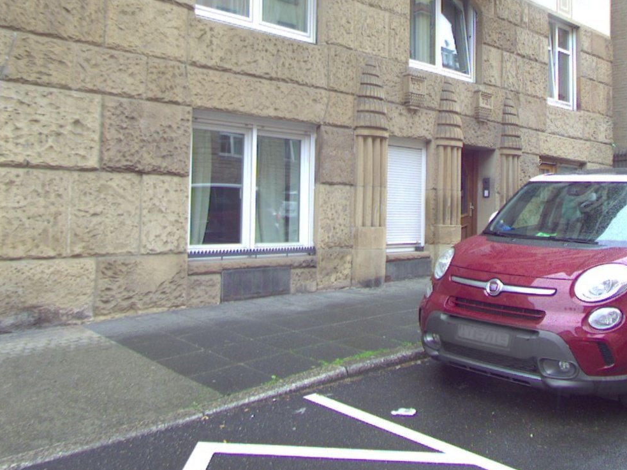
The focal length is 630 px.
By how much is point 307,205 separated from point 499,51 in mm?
5220

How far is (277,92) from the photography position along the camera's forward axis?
7.89m

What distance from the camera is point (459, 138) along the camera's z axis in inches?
404

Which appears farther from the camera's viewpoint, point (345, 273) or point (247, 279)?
point (345, 273)

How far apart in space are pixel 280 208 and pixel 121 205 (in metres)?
4.15

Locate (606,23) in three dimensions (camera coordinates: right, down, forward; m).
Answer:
(6.67, -4.63, 14.29)

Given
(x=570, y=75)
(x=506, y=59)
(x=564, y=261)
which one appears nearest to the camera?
(x=564, y=261)

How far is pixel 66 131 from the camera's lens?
6.11 m

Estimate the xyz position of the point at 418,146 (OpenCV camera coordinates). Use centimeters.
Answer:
(167, -136, 1009)

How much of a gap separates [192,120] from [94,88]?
48.6 inches

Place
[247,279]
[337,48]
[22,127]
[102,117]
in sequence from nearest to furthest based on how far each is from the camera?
[22,127]
[102,117]
[247,279]
[337,48]

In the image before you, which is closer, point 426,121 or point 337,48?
point 337,48

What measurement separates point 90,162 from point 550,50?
9.78 metres

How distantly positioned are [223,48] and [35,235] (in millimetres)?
2939

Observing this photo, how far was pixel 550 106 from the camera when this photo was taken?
496 inches

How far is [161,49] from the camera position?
6.77m

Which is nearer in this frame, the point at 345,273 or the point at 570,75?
the point at 345,273

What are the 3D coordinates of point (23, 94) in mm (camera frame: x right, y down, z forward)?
(-2750, -1273, 5826)

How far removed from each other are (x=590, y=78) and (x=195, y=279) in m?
10.5

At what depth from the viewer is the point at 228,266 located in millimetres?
7511

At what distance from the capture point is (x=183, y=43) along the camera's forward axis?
272 inches

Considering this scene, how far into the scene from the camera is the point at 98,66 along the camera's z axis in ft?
20.7

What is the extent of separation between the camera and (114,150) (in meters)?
6.45
